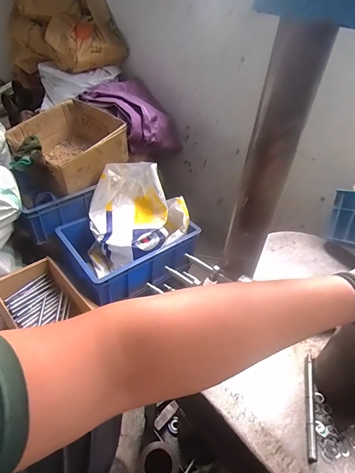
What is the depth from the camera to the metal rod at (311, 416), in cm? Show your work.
Opposite edges: (307, 356), (312, 463)
Actual span across the line of sight ≈ 16.5 cm
Apparent span = √((312 − 307)² + (463 − 356)²) = 107 px
Focal length ≈ 320 px
Depth = focal length × actual span ÷ apparent span = 320 × 16.5 ÷ 107 = 49.3 cm
